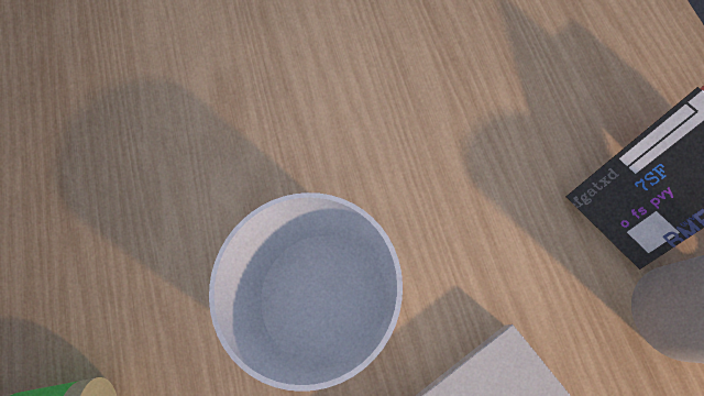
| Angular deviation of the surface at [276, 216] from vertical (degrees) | 2° |
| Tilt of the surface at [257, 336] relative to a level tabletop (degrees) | 82° |
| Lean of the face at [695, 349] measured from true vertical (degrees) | 0° |
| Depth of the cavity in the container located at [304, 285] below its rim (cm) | 9.5 cm |
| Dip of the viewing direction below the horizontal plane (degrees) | 72° |
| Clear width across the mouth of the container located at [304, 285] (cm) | 13.1 cm |
